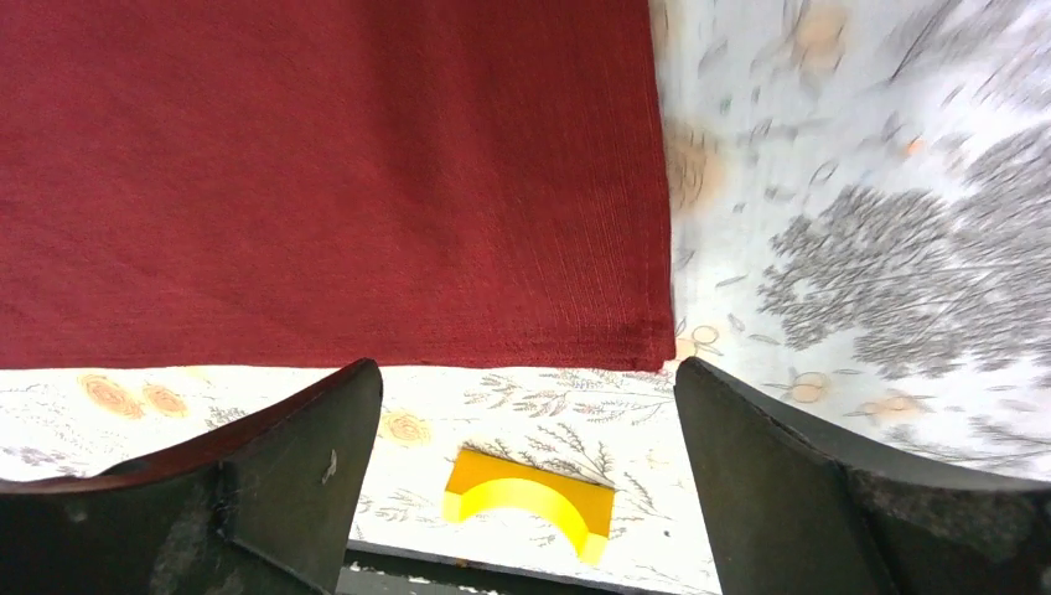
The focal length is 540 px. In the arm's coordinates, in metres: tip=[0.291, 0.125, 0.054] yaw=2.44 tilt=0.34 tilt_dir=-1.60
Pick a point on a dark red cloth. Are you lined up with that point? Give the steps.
Dark red cloth: pixel (322, 182)
Where the gripper would land: (558, 281)
Error right in the picture ≈ -0.083 m
Error up in the picture ≈ 0.029 m
Picture right, in the arm's axes = (cos(yaw), sin(yaw)) = (cos(2.44), sin(2.44)) = (-0.764, 0.645)
Picture up, in the arm's axes = (-sin(yaw), cos(yaw)) = (-0.645, -0.764)
Move = error right × picture right + error up × picture up = -0.083 × (-0.764, 0.645) + 0.029 × (-0.645, -0.764) = (0.045, -0.076) m
Goal = tip + move = (0.291, 0.125) + (0.045, -0.076) = (0.336, 0.049) m
Distance to move = √(0.045² + (-0.076)²) = 0.088 m
Lined up (within 0.02 m)? 0.088 ≥ 0.02, so no
